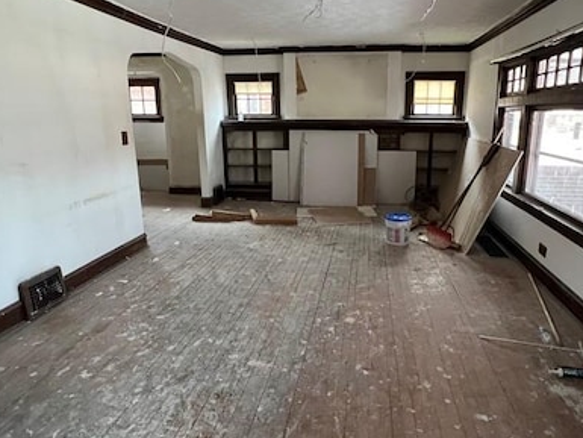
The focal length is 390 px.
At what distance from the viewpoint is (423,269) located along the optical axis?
144 inches

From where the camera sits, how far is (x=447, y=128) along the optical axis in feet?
19.4

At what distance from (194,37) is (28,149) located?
3193 mm

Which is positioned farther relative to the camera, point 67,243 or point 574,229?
point 67,243

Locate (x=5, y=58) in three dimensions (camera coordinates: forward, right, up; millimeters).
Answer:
(2773, -1898, 1098)

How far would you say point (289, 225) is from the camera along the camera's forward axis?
5316 mm

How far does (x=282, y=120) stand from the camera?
6454 mm

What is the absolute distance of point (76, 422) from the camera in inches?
81.3

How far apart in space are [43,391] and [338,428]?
1610 mm

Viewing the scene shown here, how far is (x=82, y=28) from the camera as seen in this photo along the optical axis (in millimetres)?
3405

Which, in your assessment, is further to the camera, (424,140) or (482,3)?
(424,140)

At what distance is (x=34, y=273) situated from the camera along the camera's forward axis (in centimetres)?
316

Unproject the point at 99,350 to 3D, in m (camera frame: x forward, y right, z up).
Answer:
(2.65, -1.19, -0.82)

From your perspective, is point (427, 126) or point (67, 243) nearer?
point (67, 243)

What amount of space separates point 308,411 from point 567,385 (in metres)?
1.42

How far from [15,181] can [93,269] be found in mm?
1087

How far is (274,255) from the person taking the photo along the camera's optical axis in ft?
13.7

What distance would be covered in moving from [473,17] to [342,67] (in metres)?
2.56

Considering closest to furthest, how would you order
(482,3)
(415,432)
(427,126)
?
(415,432) → (482,3) → (427,126)

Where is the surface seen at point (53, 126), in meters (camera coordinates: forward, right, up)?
(3.21, -1.82, 0.74)

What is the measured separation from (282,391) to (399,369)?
691 millimetres

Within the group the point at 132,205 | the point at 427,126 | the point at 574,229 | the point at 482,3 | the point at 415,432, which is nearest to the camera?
the point at 415,432

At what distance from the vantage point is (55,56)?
316cm
